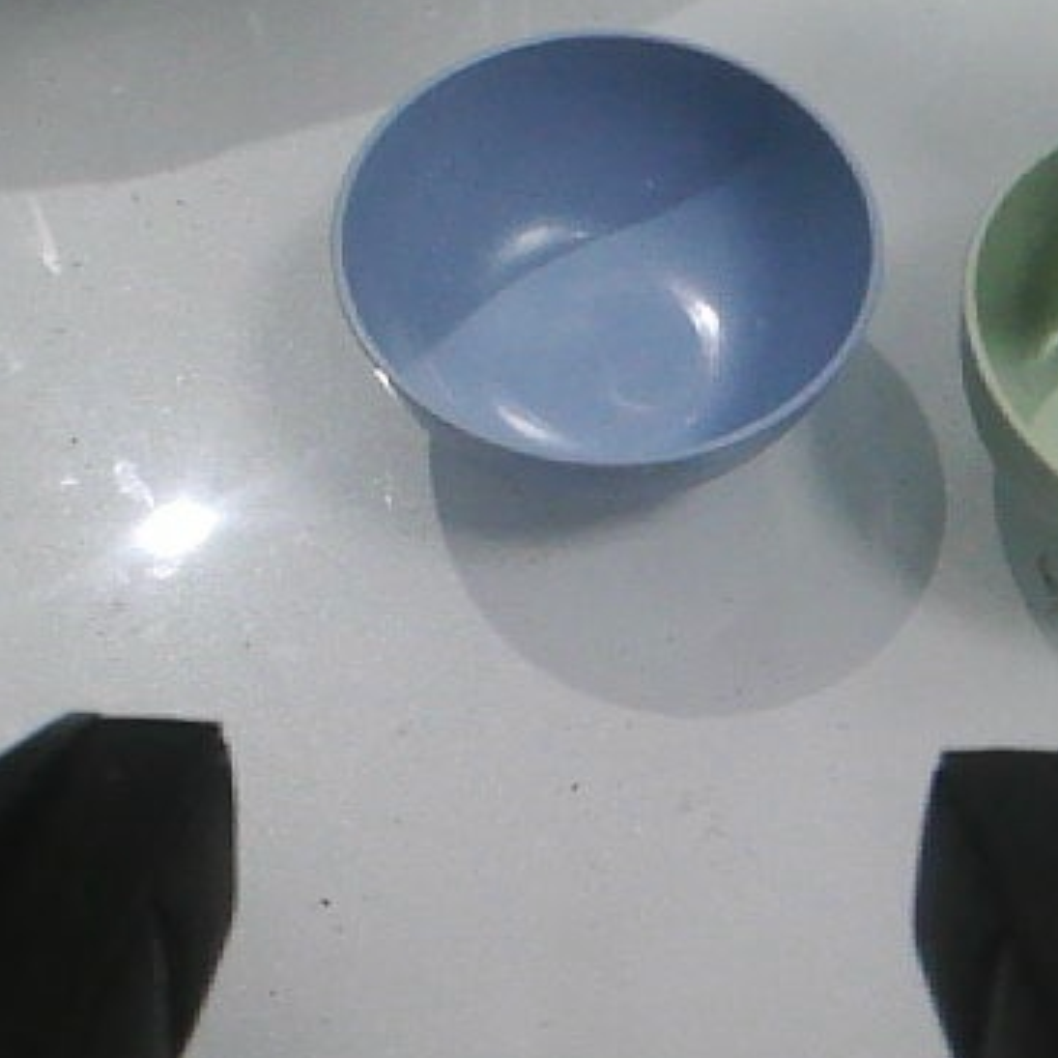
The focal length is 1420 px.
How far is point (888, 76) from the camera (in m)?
0.452
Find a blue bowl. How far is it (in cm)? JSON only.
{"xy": [610, 247], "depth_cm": 41.1}
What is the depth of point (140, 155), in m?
0.433
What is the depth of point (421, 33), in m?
0.461
